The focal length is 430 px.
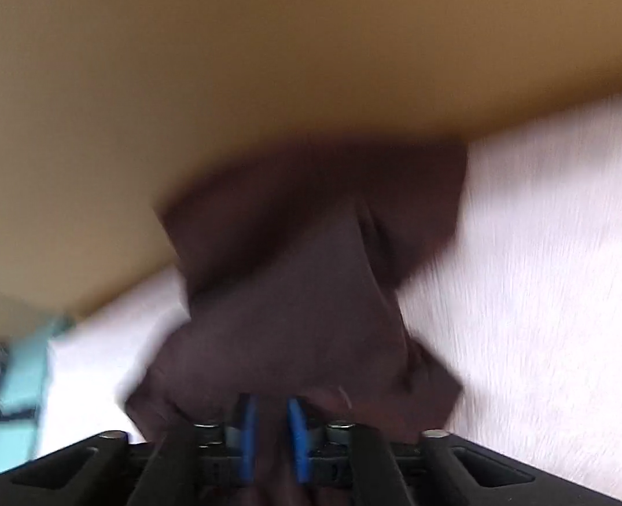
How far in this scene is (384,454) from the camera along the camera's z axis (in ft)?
0.262

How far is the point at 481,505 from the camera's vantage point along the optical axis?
2.25 inches

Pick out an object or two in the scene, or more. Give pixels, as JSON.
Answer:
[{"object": "maroon garment", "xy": [315, 268]}, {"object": "cardboard wall", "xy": [152, 66]}]

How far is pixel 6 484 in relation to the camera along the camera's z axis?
0.169ft

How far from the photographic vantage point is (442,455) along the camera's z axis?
0.253 feet

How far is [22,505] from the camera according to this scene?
0.048m

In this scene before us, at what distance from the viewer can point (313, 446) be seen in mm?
94
